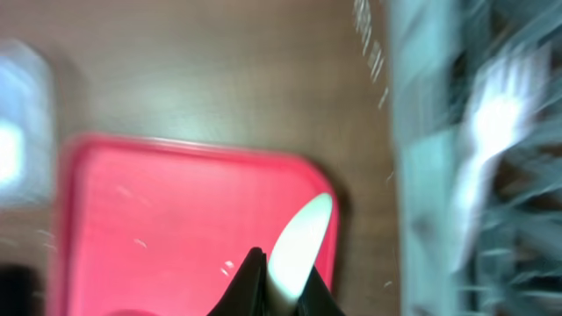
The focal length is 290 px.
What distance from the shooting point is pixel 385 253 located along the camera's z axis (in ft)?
0.747

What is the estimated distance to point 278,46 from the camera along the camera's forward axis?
25.3 cm

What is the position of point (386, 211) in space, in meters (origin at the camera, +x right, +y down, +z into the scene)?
(0.087, 0.043, 0.227)

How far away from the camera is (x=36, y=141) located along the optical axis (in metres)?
0.334

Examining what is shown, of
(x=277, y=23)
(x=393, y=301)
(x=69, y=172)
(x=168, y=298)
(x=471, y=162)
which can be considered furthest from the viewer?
(x=69, y=172)

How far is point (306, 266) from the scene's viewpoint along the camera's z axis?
0.076 m

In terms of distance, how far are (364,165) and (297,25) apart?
0.135 m

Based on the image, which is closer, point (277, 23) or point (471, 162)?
point (471, 162)

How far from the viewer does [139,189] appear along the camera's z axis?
0.959 feet

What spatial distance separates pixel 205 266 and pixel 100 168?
0.158m

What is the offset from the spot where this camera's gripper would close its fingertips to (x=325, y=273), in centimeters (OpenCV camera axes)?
(3.9, 6.1, 14.0)

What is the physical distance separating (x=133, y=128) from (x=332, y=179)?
0.694ft

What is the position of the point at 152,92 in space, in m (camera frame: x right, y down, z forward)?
(-0.130, -0.067, 0.292)

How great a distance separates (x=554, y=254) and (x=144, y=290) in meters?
0.344

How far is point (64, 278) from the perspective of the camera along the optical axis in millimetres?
325

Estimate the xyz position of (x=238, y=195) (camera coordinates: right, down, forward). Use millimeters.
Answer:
(-36, 35, 261)

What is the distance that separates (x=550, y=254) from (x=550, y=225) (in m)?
0.019

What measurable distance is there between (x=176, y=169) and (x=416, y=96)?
0.222m

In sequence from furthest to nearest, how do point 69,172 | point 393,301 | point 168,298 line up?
point 69,172, point 168,298, point 393,301

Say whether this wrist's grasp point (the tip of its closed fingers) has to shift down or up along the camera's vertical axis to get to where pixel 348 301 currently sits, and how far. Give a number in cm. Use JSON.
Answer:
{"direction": "down", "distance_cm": 8.5}

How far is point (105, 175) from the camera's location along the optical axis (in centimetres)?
30.4

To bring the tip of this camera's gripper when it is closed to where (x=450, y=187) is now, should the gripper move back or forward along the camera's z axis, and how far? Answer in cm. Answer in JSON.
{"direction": "forward", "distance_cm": 9.1}

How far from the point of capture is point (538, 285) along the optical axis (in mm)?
189

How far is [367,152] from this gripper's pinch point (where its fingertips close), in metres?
0.160

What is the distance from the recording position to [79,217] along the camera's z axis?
1.036ft

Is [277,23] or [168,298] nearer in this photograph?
[277,23]

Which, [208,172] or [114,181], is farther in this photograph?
[114,181]
